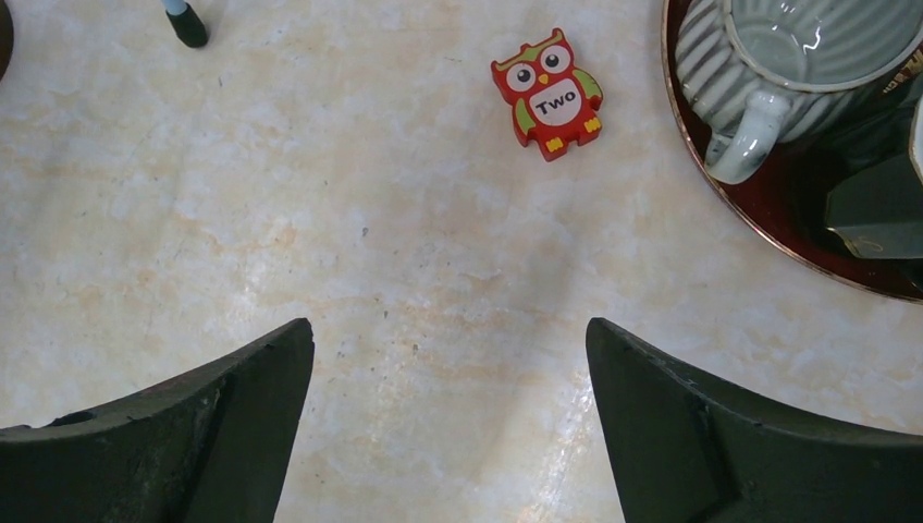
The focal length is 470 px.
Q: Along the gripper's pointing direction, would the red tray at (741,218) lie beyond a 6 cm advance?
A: Yes
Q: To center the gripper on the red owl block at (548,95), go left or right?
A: right
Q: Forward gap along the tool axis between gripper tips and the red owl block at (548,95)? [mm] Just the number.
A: 181
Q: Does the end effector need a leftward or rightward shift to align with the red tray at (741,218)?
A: right
